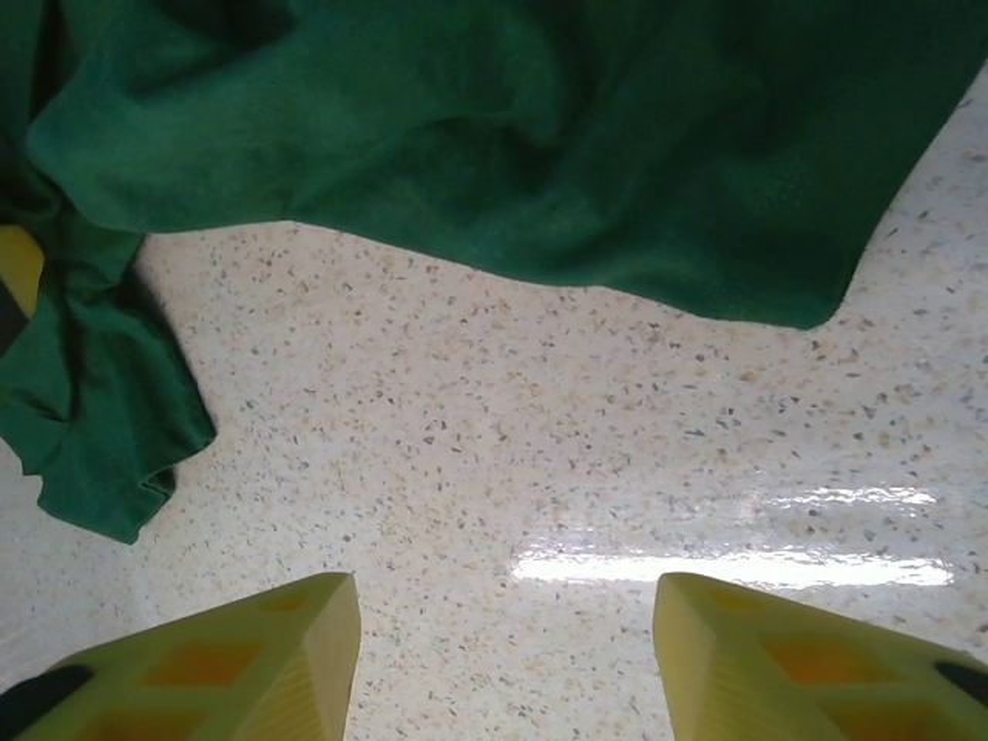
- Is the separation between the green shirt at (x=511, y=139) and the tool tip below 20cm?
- Yes.
